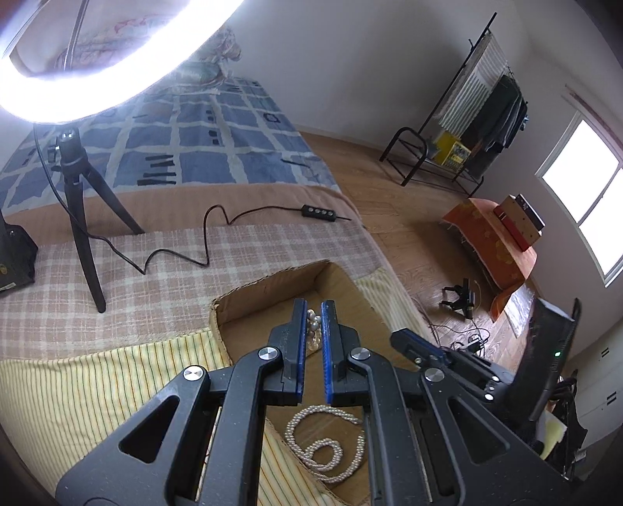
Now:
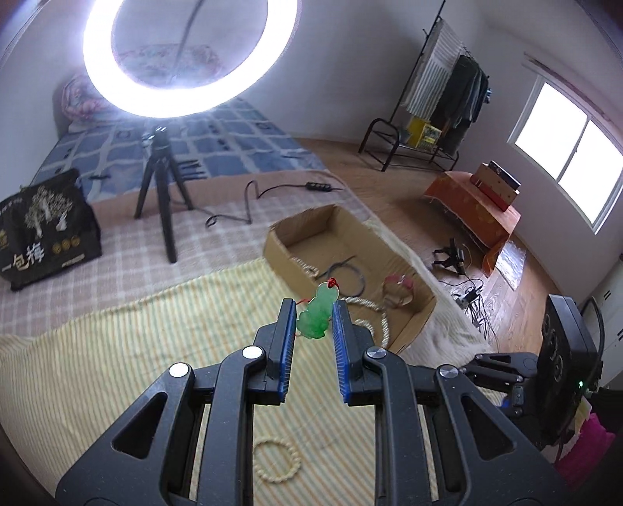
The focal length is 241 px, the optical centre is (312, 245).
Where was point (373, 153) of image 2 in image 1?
[396, 163]
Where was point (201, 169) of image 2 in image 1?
[173, 168]
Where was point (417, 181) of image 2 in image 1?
[438, 202]
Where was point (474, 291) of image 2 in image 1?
[478, 343]
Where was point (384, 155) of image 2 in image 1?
[407, 168]
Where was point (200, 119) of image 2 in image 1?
[199, 102]
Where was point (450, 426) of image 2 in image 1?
on the gripper
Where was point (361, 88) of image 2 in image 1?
[393, 92]
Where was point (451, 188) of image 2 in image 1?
[472, 218]
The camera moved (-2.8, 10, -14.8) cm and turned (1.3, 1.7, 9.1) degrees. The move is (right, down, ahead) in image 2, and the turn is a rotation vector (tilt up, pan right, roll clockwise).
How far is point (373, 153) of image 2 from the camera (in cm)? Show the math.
In image 1: (396, 163)
Lens distortion: too large to triangulate
Depth by eye ≈ 207.6 cm
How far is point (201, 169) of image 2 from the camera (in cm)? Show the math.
In image 1: (173, 168)
Lens distortion: too large to triangulate
Depth by eye ≈ 55.6 cm
